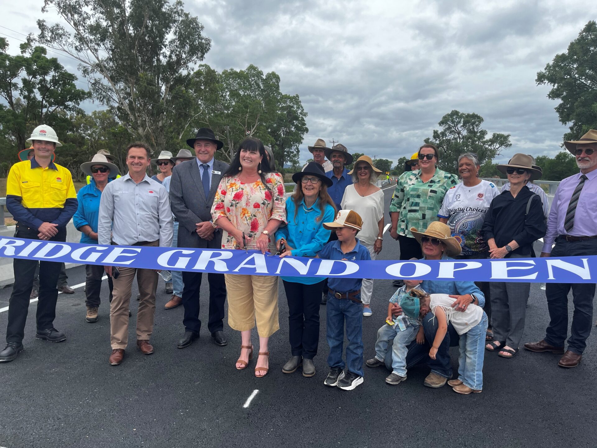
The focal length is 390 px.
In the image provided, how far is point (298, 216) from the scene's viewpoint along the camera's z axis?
3.57m

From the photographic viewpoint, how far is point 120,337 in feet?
12.4

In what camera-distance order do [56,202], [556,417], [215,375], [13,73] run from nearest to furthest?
[556,417] → [215,375] → [56,202] → [13,73]

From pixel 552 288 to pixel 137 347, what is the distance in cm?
429

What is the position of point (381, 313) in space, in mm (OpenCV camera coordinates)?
(1098, 1185, 5133)

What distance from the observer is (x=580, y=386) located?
10.7ft

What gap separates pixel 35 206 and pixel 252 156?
2393 mm

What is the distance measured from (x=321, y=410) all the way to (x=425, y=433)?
750 mm

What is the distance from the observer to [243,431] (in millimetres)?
2658

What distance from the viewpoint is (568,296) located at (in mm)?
5766

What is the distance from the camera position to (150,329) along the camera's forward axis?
158 inches

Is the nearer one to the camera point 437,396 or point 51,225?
point 437,396

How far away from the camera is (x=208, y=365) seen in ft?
12.1

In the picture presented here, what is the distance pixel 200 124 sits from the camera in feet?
131

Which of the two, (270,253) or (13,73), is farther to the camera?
(13,73)

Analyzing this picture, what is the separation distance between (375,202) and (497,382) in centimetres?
227

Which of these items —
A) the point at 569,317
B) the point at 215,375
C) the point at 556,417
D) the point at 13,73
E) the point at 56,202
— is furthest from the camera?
the point at 13,73

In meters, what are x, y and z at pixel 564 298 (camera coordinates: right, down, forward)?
(2.66, 0.75, 3.87)

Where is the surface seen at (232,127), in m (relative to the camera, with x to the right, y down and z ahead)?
(-7.47, -11.01, 43.84)

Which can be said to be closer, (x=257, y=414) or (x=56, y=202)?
(x=257, y=414)

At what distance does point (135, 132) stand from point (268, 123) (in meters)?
20.2

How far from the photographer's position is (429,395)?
3.15 meters

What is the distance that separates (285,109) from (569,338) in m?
71.9
